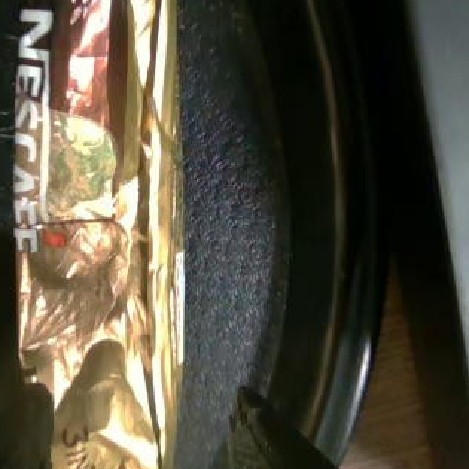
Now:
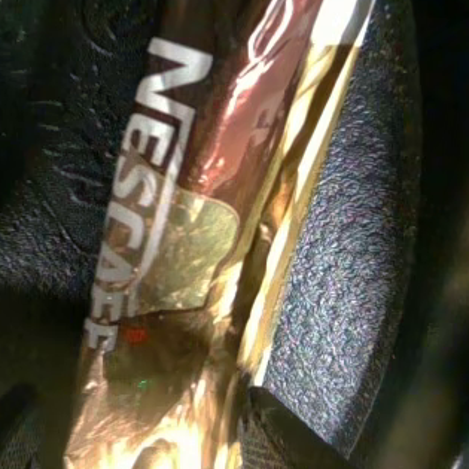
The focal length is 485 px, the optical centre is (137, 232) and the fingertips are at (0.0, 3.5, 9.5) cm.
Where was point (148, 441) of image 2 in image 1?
[92, 342]
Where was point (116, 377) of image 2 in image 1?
[46, 274]
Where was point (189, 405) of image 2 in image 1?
[122, 311]
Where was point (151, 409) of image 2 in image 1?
[87, 312]
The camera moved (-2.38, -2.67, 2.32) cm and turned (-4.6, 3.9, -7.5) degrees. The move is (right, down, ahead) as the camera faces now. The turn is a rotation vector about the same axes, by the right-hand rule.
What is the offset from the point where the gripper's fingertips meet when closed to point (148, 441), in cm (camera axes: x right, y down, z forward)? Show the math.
Match in image 1: (92, 342)
Lens distortion: small
Corrected for the turn = (92, 342) rotated by (4.6, -3.9, 7.5) degrees = (48, 294)
Shift in y = 294 - 441 = -147 px
Pixels from centre = 294 - 232 = 62 px
Depth = (focal length · move down - pixels from centre · move ahead) / shift = (485 · (-2.67) - 62 · 2.32) / (-147) = (-1294.95 - 143.84) / (-147) = -1438.79 / (-147) = 9.8 cm
Right of the camera = (x - centre x) · depth / focal length = (148 - 137) · 9.8 / 485 = 0.2 cm
Down from the camera = (y - centre y) · depth / focal length = (441 - 232) · 9.8 / 485 = 4.2 cm
Offset = (right, down, depth) - fingertips = (0.2, 4.2, 9.8) - (0.0, 3.5, 9.5) = (0.2, 0.7, 0.3) cm
Between the fingers? yes
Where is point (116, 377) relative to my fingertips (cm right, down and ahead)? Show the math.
Match in image 1: (46, 274)
Lens distortion: small
Corrected for the turn = (46, 274) rotated by (4.6, -3.9, 7.5) degrees = (9, 221)
Shift in y = 221 - 377 = -156 px
Pixels from centre = 221 - 232 = -11 px
Depth = (focal length · move down - pixels from centre · move ahead) / shift = (485 · (-2.67) - (-11) · 2.32) / (-156) = (-1294.95 - (-25.52)) / (-156) = -1269.43 / (-156) = 8.1 cm
Right of the camera = (x - centre x) · depth / focal length = (116 - 137) · 8.1 / 485 = -0.4 cm
Down from the camera = (y - centre y) · depth / focal length = (377 - 232) · 8.1 / 485 = 2.4 cm
Offset = (right, down, depth) - fingertips = (-0.4, 2.4, 8.1) - (0.0, 3.5, 9.5) = (-0.4, -1.1, -1.4) cm
Between the fingers? maybe
